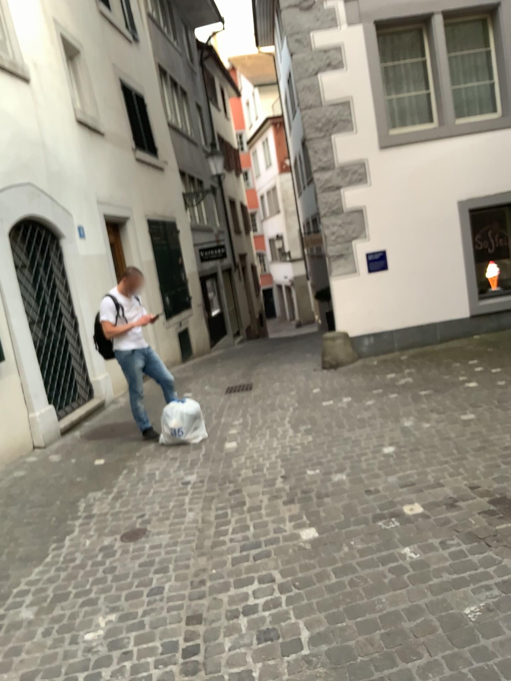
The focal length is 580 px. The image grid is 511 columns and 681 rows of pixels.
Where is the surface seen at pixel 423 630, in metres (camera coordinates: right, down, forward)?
(0.63, 1.11, 2.18)

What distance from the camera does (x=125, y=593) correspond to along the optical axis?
2.88 metres

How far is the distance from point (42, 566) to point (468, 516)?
2.36 m

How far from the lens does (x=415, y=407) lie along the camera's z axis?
16.3 ft

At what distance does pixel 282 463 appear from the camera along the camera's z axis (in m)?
4.28

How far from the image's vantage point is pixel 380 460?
391 centimetres

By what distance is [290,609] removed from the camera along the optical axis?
2.50 metres

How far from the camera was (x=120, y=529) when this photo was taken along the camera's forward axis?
3.63m

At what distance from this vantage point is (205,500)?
388cm

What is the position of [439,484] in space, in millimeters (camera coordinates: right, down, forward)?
(1061, 846, 3342)

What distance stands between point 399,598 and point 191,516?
63.3 inches

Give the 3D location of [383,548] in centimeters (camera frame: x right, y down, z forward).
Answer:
(62, 102, 280)

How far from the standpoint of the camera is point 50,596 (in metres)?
2.96

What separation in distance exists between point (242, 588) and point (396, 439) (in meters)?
1.94

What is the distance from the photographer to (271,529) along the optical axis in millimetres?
3250
